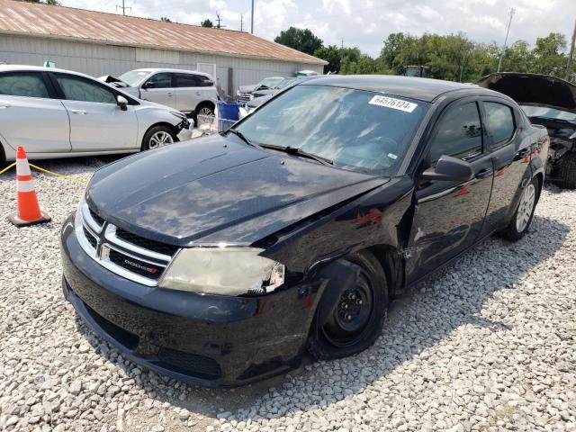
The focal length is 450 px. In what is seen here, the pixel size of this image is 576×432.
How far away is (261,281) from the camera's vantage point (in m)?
2.14

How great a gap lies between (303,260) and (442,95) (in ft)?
6.41

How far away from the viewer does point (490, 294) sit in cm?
385

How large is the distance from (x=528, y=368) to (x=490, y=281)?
4.18 ft

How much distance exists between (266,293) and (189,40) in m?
24.3

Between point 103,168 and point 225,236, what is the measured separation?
1563 mm

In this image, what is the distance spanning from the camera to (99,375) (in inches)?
98.5

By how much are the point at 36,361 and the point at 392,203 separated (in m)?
2.30

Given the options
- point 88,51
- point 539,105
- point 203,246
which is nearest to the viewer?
point 203,246

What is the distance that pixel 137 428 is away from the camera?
219 cm

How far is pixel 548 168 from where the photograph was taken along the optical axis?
792cm

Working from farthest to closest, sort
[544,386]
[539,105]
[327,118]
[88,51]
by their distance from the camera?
[88,51], [539,105], [327,118], [544,386]

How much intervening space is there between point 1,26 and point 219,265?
1939 centimetres

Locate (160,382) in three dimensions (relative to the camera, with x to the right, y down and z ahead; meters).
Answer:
(-0.70, 0.92, 2.48)

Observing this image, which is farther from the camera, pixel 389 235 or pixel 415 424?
pixel 389 235

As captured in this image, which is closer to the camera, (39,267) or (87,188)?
(87,188)

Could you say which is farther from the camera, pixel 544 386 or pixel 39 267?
pixel 39 267

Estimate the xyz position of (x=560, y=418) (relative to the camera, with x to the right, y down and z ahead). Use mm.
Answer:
(1515, 1125, 2512)

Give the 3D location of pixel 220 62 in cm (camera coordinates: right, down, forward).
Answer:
(-360, -824, 2423)

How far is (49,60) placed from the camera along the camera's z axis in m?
18.1

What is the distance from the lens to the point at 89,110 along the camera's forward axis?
7.11 meters

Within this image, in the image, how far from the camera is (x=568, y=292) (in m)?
3.99

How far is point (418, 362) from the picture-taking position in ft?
9.37
